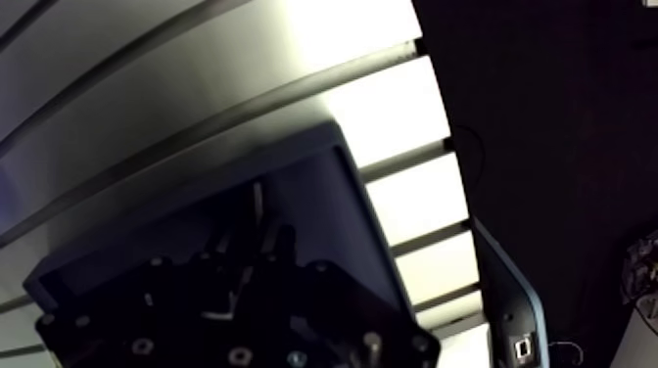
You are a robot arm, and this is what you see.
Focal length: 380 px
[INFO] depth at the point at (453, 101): 113.3 centimetres
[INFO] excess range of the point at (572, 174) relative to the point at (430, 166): 108.7 centimetres
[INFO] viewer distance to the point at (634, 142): 121.5 centimetres
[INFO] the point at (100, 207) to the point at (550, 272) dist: 181.2 centimetres
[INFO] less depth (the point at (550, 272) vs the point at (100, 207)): the point at (100, 207)
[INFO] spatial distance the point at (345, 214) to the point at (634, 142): 170.7 centimetres
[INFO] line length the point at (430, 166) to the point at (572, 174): 143.9 centimetres
